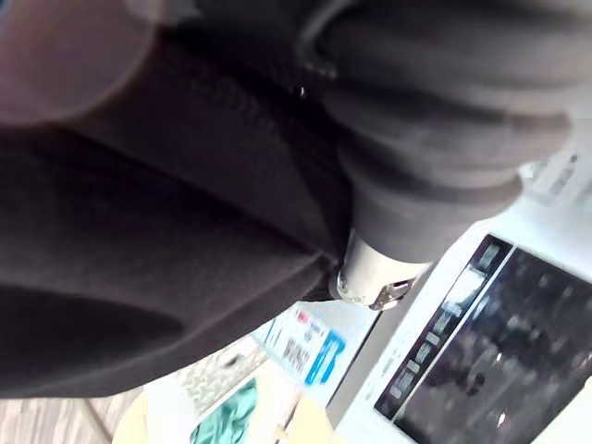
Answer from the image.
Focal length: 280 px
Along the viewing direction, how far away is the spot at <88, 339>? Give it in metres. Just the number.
0.062

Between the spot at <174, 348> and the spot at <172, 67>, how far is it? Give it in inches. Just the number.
2.9

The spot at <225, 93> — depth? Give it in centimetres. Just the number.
6.4

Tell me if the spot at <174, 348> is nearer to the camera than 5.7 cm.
No

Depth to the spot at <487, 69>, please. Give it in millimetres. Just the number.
39

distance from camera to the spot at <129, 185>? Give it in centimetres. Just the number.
6.0

